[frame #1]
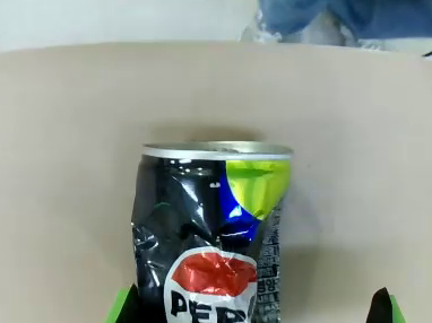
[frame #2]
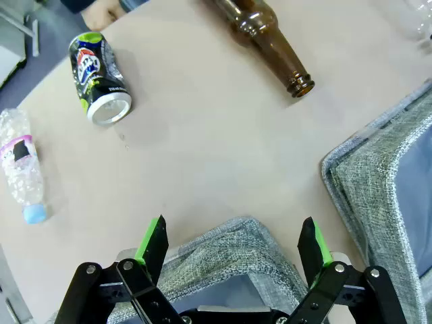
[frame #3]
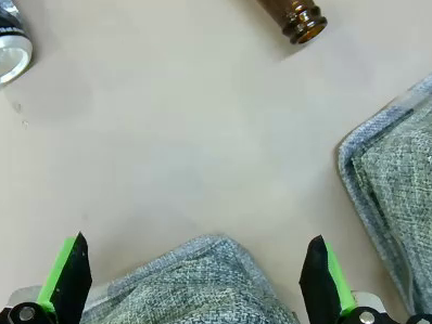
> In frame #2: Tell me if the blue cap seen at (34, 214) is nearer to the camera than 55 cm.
yes
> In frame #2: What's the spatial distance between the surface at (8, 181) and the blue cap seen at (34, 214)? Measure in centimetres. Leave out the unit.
6
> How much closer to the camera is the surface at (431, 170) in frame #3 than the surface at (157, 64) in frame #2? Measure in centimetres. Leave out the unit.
13
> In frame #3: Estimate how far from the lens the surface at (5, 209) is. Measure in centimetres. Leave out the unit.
25
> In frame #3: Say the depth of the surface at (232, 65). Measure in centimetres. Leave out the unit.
25
